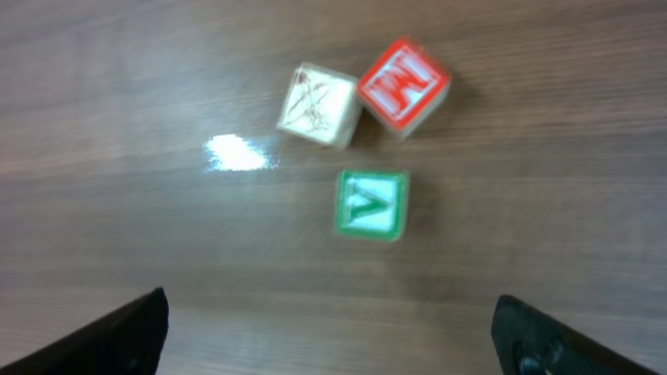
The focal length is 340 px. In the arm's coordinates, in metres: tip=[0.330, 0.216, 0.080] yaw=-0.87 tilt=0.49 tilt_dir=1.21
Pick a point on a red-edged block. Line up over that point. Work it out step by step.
Red-edged block: pixel (403, 84)
Spot straight below the gripper: (373, 251)
Gap right in the image ≈ 0.017 m
Gap up in the image ≈ 0.079 m
Image right, in the arm's axes = (cos(yaw), sin(yaw)) = (cos(-0.87), sin(-0.87)) = (0.645, -0.764)
Image up, in the arm's axes = (-sin(yaw), cos(yaw)) = (0.764, 0.645)
Move = gap right × image right + gap up × image up = 0.017 × (0.645, -0.764) + 0.079 × (0.764, 0.645) = (0.071, 0.038) m
Goal = tip + move = (0.330, 0.216) + (0.071, 0.038) = (0.401, 0.254) m
Length of the move = √(0.071² + 0.038²) = 0.081 m
Lined up already (within 0.02 m)? 0.081 ≥ 0.02, so no
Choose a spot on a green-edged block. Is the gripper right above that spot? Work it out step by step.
Green-edged block: pixel (371, 199)
Spot straight below the gripper: (373, 251)
Gap right in the image ≈ 0.003 m
Gap up in the image ≈ 0.029 m
Image right, in the arm's axes = (cos(yaw), sin(yaw)) = (cos(-0.87), sin(-0.87)) = (0.645, -0.764)
Image up, in the arm's axes = (-sin(yaw), cos(yaw)) = (0.764, 0.645)
Move = gap right × image right + gap up × image up = 0.003 × (0.645, -0.764) + 0.029 × (0.764, 0.645) = (0.024, 0.016) m
Goal = tip + move = (0.330, 0.216) + (0.024, 0.016) = (0.354, 0.232) m
Length of the move = √(0.024² + 0.016²) = 0.029 m
Lined up (within 0.02 m)? 0.029 ≥ 0.02, so no
